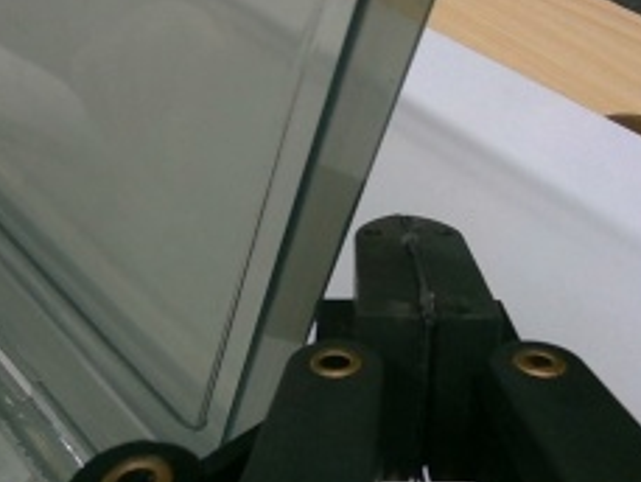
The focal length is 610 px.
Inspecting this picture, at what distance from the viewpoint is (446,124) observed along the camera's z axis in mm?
215

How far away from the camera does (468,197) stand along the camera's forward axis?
0.197 metres

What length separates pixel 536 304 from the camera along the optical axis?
17.5 centimetres

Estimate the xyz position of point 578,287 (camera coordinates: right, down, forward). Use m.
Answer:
(0.077, 0.014, 0.177)

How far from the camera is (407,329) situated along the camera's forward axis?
0.250 feet

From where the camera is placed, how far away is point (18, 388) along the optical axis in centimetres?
11.3

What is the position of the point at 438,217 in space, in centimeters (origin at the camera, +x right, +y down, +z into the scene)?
(3.8, -0.8, 19.4)

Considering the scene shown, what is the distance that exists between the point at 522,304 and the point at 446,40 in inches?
4.67

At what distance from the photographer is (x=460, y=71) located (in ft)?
0.755

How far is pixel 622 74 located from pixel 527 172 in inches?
3.96

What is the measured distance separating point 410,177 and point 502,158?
3.3cm

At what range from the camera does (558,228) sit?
188 mm

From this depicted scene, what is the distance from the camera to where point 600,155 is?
203 millimetres

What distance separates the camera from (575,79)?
259 millimetres

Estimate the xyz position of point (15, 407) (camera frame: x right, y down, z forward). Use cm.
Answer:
(-5.3, 2.9, 10.8)
